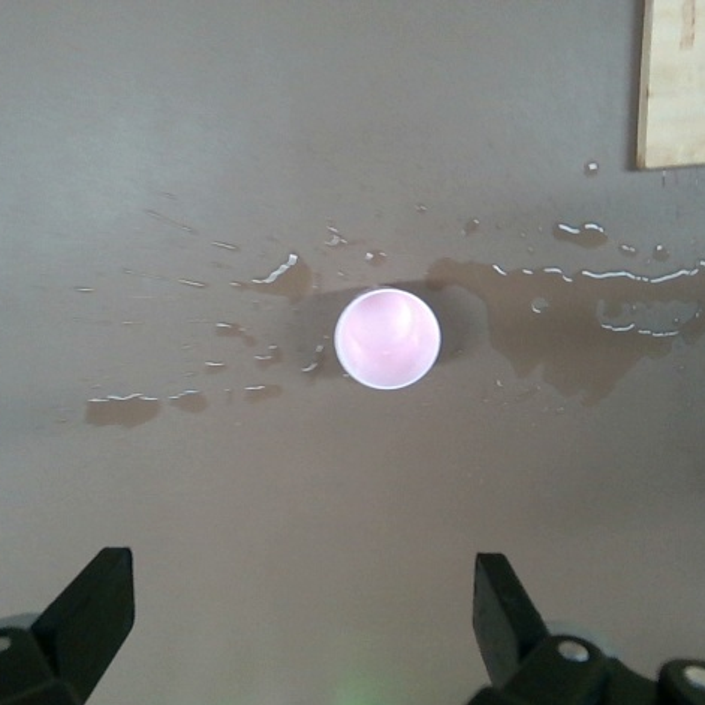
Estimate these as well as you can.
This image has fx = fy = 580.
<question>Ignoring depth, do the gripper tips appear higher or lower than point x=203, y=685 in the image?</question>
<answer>higher</answer>
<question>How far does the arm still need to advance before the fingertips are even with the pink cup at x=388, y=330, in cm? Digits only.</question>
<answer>32.8</answer>
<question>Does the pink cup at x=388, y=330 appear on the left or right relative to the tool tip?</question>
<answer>right</answer>
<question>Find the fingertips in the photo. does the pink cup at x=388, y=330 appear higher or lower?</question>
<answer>higher</answer>
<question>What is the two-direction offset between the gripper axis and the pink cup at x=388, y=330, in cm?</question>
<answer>right by 4.9 and up by 6.3</answer>
